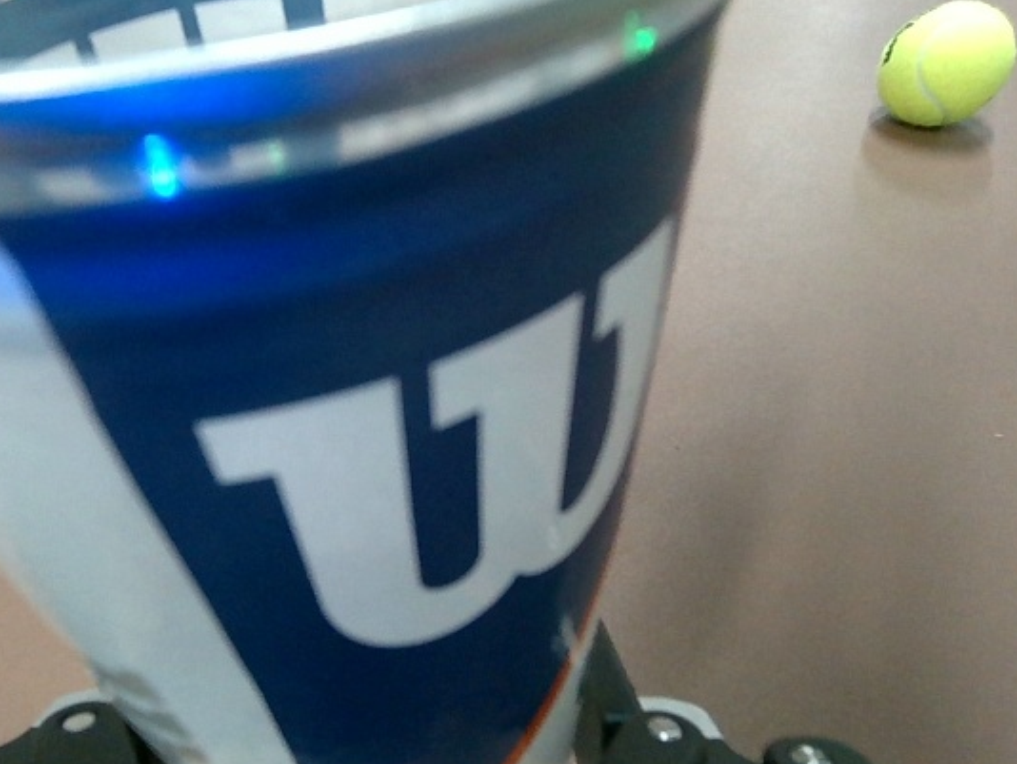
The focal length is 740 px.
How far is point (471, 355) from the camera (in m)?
0.07
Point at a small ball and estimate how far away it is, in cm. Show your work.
Position in the image: (949, 61)
Opposite edges: (922, 14), (973, 116)
Apparent size = sqrt((973 - 922)^2 + (116 - 14)^2) = 114 px
Real size ≈ 6.7 cm
Distance = focal length * real size / apparent size = 740 * 6.7 / 114 = 43.5 cm
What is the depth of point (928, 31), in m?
0.42
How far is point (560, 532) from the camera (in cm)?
8.6
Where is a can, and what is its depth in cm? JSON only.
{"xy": [360, 370], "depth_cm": 6.4}
